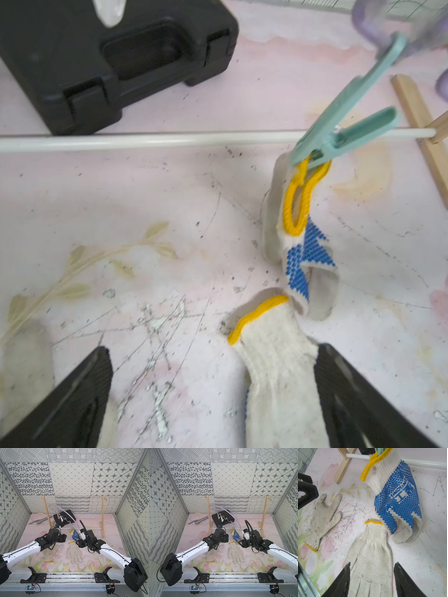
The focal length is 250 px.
(1) What depth does the camera see the white rod seen at (131, 140) at?
[A] 77 cm
[B] 14 cm
[C] 44 cm
[D] 25 cm
Solution: D
(2) the surface at (256, 329) further than 11 cm from cam
[A] No
[B] Yes
Solution: B
(3) What's the range from the camera to the surface at (192, 428)?
[A] 10 cm
[B] 21 cm
[C] 5 cm
[D] 2 cm
Solution: B
